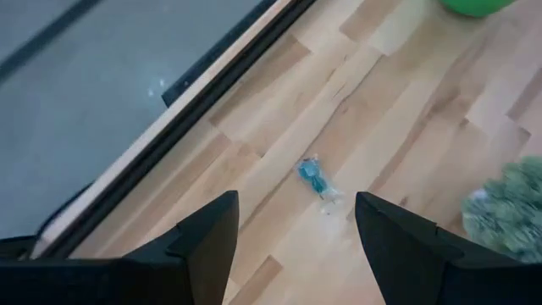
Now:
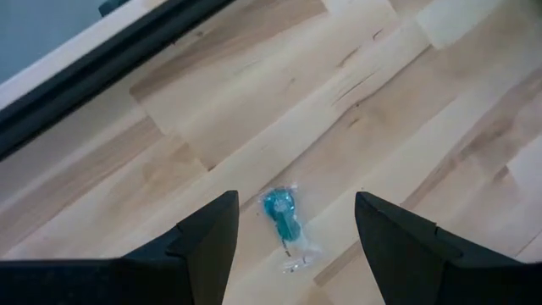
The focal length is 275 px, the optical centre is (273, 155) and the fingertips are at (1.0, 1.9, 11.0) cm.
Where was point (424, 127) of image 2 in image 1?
[394, 104]
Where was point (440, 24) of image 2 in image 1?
[386, 41]
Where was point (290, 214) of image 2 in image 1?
[317, 175]
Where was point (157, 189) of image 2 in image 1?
[233, 173]
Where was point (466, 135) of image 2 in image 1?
[426, 104]
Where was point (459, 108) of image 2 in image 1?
[415, 87]
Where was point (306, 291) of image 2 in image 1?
[341, 227]
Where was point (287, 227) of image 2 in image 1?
[319, 182]
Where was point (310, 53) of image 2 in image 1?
[307, 77]
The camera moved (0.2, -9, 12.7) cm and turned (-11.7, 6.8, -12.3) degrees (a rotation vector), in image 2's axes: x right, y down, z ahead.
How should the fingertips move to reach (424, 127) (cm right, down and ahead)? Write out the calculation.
Same point in image 1: (394, 104)
Lens distortion: small
With the camera's turn undone = (394, 104) rotated by (11.7, -6.8, 12.3) degrees = (376, 71)
Disparity in y = 71 - 127 = -56 px
Pixels from centre = 71 - 155 = -84 px
Depth = (focal length · move down - pixels from centre · move ahead) / disparity = (275 · (-9) - (-84) · 12.7) / (-56) = (-2475 - (-1066.8)) / (-56) = -1408.2 / (-56) = 25.1 cm
Right of the camera ≈ 13.9 cm
Down from the camera ≈ -2.5 cm
Offset = (right, down, depth) - fingertips = (13.9, -2.5, 25.1) - (1.0, 1.9, 11.0) = (12.9, -4.4, 14.1) cm
If I closed now, would that point be between the fingertips? no
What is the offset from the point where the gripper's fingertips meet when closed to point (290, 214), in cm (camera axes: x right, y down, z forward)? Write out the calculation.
Same point in image 1: (317, 175)
Lens distortion: small
With the camera's turn undone = (317, 175) rotated by (11.7, -6.8, 12.3) degrees = (285, 124)
Disparity in y = 124 - 214 = -90 px
Pixels from centre = 124 - 155 = -31 px
Depth = (focal length · move down - pixels from centre · move ahead) / disparity = (275 · (-9) - (-31) · 12.7) / (-90) = (-2475 - (-393.7)) / (-90) = -2081.3 / (-90) = 23.1 cm
Right of the camera = (x - centre x) · depth / focal length = (290 - 273) · 23.1 / 275 = 1.4 cm
Down from the camera = (y - centre y) · depth / focal length = (214 - 155) · 23.1 / 275 = 5.0 cm
Offset = (right, down, depth) - fingertips = (1.4, 5.0, 23.1) - (1.0, 1.9, 11.0) = (0.4, 3.1, 12.1) cm
If I closed now, would that point be between the fingertips? no
